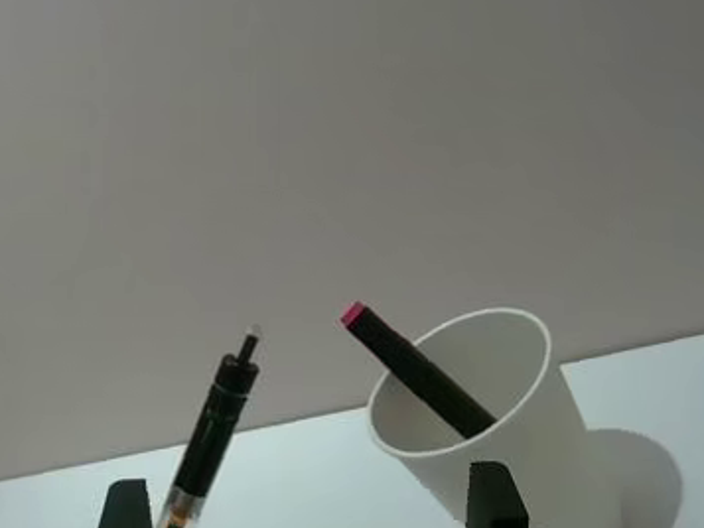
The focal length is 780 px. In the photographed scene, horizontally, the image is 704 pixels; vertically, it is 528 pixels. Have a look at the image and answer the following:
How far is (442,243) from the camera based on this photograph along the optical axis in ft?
1.503

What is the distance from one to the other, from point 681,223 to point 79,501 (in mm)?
553

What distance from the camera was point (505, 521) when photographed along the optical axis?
0.524 ft

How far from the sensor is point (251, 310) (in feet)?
1.785

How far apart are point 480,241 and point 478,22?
0.129 m

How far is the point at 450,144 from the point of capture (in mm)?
415

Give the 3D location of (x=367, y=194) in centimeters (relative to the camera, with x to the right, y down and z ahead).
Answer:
(0.8, -4.0, 45.1)

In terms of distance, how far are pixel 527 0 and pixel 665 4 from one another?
0.057 meters

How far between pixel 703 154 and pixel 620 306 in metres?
0.105

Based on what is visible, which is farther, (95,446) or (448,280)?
(95,446)

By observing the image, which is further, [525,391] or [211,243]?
[211,243]

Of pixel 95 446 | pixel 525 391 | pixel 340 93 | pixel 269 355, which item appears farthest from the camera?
pixel 95 446

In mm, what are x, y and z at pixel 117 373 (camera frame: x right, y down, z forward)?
(-198, 92, 640)

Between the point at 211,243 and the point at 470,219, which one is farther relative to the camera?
the point at 211,243

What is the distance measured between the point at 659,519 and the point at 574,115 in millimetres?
196

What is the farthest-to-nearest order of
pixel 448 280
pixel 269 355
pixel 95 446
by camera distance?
pixel 95 446, pixel 269 355, pixel 448 280

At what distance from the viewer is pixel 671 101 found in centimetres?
36.8

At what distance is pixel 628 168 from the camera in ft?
1.296

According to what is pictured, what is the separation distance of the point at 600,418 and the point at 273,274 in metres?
0.219

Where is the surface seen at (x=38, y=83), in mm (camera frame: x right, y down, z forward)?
(-195, -112, 468)

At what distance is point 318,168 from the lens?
0.450 m

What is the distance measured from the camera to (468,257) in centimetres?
46.0

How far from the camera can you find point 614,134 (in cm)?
38.6
